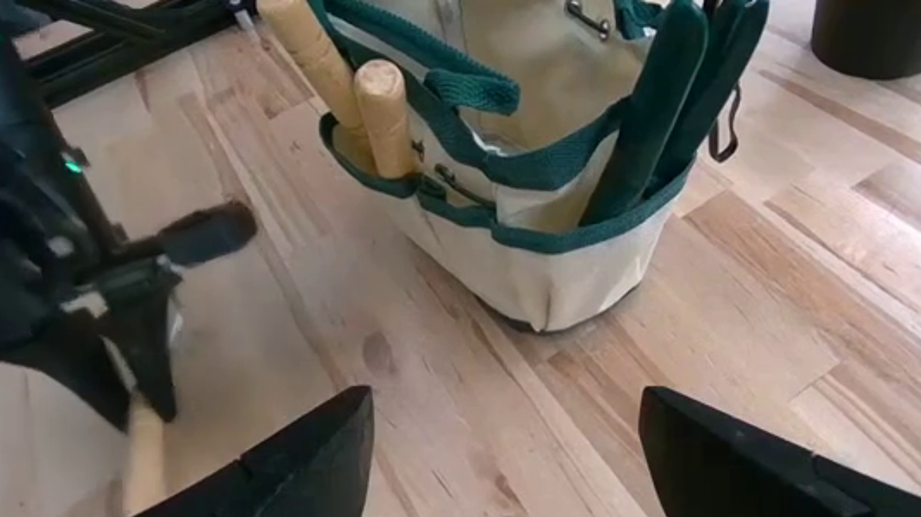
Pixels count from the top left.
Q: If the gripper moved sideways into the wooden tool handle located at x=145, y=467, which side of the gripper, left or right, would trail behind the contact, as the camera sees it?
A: right
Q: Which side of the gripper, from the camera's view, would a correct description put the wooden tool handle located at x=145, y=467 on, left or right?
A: left
